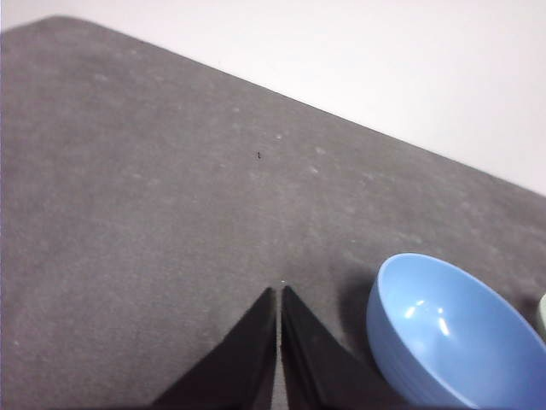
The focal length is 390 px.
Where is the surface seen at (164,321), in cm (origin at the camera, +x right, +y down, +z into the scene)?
(-7.0, 7.1, 23.8)

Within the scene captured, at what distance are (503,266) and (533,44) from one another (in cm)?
43.0

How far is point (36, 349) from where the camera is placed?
0.196 meters

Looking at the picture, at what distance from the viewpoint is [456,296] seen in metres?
0.319

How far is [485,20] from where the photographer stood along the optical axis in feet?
2.118

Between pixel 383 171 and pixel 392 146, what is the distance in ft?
0.470

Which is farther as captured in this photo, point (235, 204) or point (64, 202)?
point (235, 204)

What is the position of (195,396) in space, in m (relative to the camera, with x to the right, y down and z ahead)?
(-0.015, 0.034, 0.069)

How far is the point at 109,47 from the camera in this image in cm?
56.3

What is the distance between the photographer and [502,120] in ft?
2.464

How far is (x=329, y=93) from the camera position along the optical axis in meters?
0.705

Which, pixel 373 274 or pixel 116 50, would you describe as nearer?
pixel 373 274

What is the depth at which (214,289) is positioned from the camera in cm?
27.3

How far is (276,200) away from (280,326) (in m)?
0.167

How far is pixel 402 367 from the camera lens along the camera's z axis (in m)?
0.228

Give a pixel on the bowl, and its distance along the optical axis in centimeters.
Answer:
(452, 337), 30.9 centimeters

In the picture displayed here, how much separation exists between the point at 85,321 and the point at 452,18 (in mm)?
689

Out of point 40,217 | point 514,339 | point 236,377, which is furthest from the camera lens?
point 514,339
